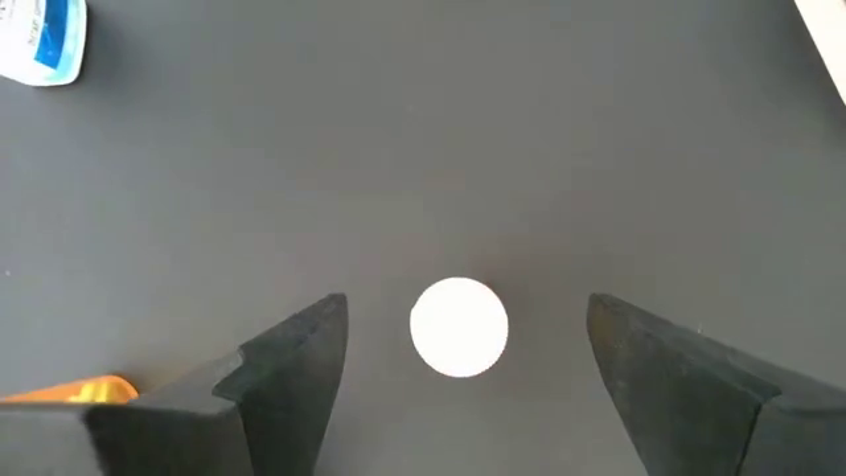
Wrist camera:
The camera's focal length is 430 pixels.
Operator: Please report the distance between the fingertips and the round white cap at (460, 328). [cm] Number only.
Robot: 1.0
